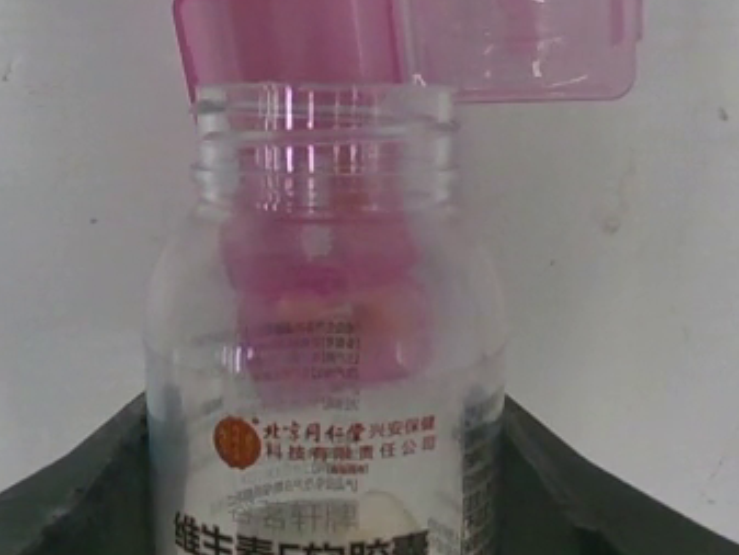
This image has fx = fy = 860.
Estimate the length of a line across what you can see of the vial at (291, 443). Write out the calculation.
True size ≈ 4.6 cm
Edges: (152, 443), (496, 443)
Size in pixels = 496 − 152 = 344 px
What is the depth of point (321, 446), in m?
0.101
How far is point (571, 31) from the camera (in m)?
0.151
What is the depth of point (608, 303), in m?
0.206
